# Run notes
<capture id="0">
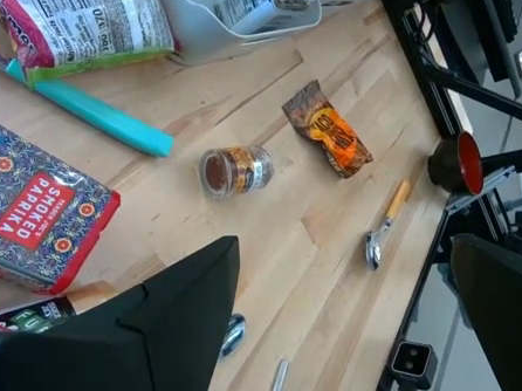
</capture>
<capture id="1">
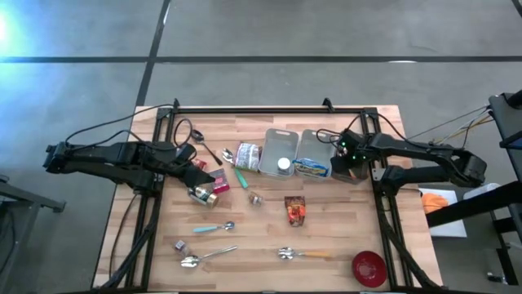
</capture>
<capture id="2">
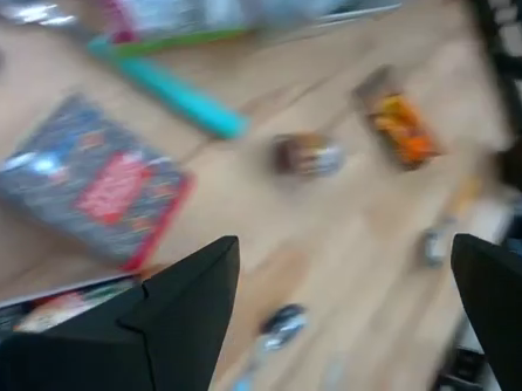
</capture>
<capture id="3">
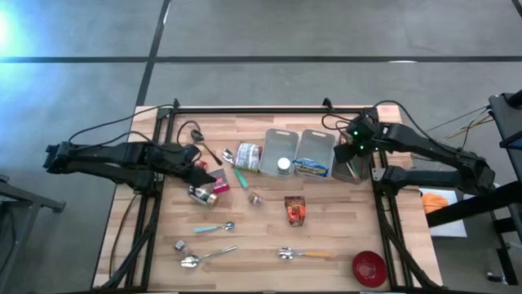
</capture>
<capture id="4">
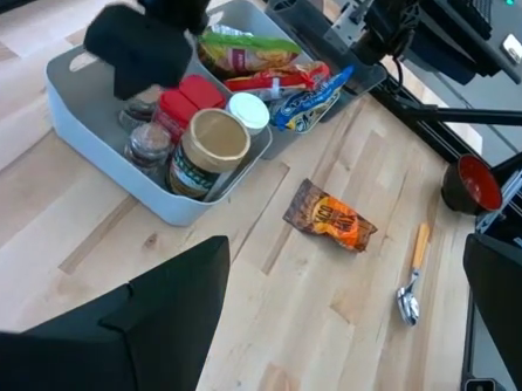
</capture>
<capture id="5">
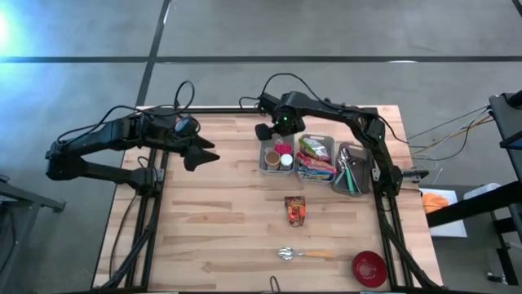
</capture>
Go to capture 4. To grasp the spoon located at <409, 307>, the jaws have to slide right.
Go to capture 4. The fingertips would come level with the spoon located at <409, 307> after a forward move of 0.331 meters.
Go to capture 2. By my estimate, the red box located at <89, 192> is 0.190 meters from the camera.
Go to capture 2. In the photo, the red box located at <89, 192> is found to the left of the gripper.
